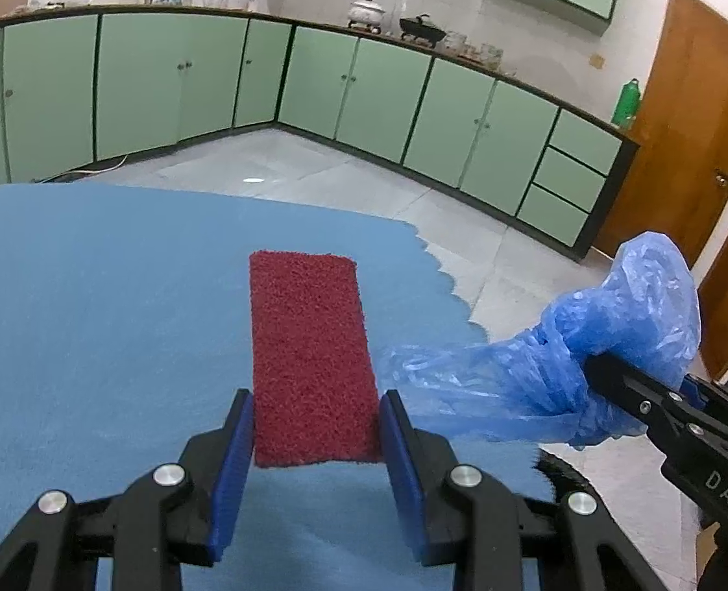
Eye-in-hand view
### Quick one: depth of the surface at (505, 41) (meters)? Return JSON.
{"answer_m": 2.079}

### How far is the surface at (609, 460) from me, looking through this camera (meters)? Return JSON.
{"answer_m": 0.937}

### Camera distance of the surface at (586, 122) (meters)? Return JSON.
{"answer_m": 1.678}

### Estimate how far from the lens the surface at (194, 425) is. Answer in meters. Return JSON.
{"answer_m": 0.202}

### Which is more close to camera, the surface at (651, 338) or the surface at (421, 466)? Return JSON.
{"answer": "surface at (421, 466)"}

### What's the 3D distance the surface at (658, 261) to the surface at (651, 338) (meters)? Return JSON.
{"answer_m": 0.039}

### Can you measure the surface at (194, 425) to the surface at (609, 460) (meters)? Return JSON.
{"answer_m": 1.178}

